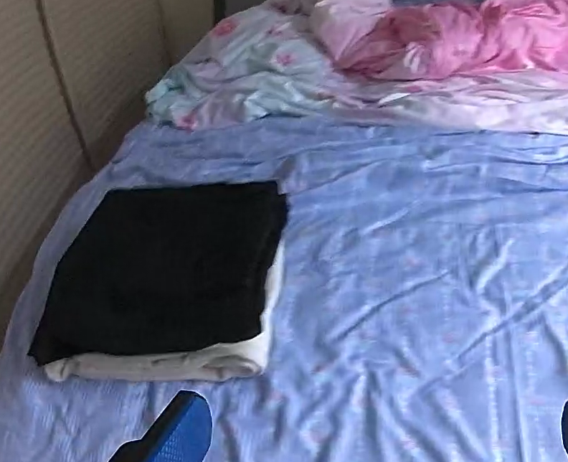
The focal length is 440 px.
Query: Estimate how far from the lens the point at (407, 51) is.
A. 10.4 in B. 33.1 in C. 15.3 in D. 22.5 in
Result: B
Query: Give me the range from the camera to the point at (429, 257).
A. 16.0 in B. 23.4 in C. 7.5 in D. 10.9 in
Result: B
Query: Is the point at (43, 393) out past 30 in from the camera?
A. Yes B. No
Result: B
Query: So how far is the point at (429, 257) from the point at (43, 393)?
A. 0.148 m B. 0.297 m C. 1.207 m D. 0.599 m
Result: D
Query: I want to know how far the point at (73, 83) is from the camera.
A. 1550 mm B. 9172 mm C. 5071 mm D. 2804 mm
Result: A
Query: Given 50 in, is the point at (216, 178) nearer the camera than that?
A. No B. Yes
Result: B
